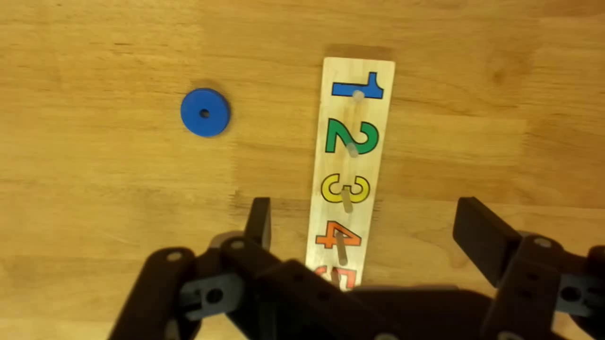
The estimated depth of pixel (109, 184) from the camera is 302 mm.
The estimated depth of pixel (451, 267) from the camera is 329 mm.
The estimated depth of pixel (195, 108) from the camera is 274 mm.
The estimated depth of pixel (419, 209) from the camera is 310 mm.
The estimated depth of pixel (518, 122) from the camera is 283 mm.
